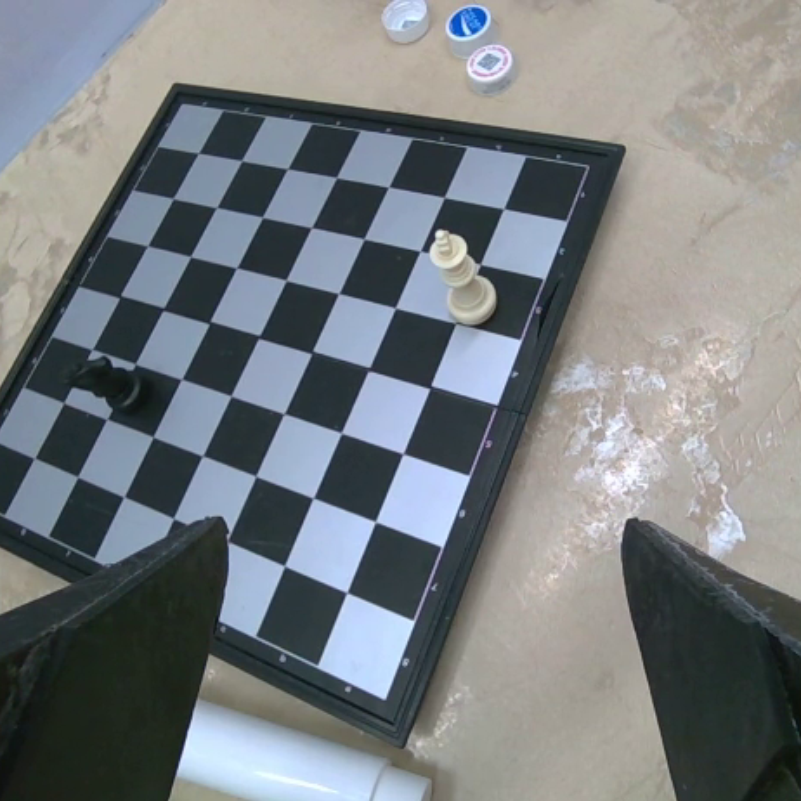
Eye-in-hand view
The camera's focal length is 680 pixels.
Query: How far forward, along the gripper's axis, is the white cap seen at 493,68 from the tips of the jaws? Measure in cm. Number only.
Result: 35.2
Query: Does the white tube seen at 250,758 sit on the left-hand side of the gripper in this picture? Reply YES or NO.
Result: YES.
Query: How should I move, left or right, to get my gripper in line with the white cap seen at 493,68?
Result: right
